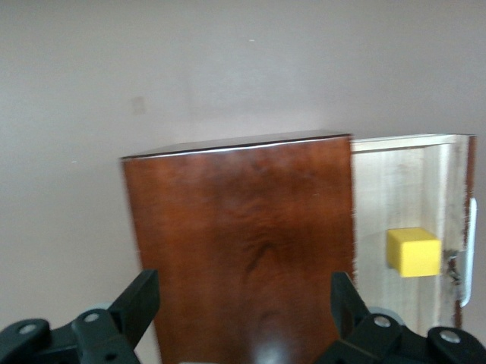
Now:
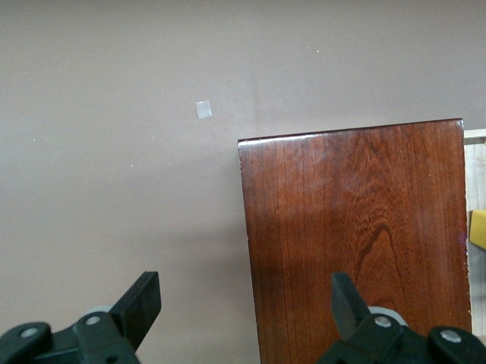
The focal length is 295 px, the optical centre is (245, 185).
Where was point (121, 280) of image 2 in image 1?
[73, 267]
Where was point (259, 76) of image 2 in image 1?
[191, 69]
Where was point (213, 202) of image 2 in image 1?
hidden
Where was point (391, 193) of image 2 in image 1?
[276, 212]
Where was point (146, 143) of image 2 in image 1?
[85, 140]
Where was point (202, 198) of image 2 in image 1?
hidden
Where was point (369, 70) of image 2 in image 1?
[308, 61]
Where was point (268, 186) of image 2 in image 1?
[152, 203]
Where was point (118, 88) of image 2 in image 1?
[53, 85]
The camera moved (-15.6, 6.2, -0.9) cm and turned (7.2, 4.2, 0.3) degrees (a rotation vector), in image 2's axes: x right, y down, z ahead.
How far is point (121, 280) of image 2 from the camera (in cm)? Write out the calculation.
Match in image 1: (73, 267)
Lens distortion: small
Without the rotation = (73, 267) rotated by (-7.2, -4.2, -0.3) degrees = (34, 315)
Disparity in x = 34 - 121 = -87 px
Pixels from centre = 34 - 245 = -211 px
Depth = (focal length · move right - pixels from centre · move ahead) / disparity = (295 · (-15.6) - (-211) · (-0.9)) / (-87) = (-4602 - 189.9) / (-87) = -4791.9 / (-87) = 55.1 cm
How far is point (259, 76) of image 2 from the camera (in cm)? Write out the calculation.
Match in image 1: (191, 69)
Lens distortion: small
Without the rotation = (191, 69) rotated by (-7.2, -4.2, -0.3) degrees = (170, 109)
Disparity in x = 170 - 259 = -89 px
Pixels from centre = 170 - 245 = -75 px
Depth = (focal length · move right - pixels from centre · move ahead) / disparity = (295 · (-15.6) - (-75) · (-0.9)) / (-89) = (-4602 - 67.5) / (-89) = -4669.5 / (-89) = 52.5 cm
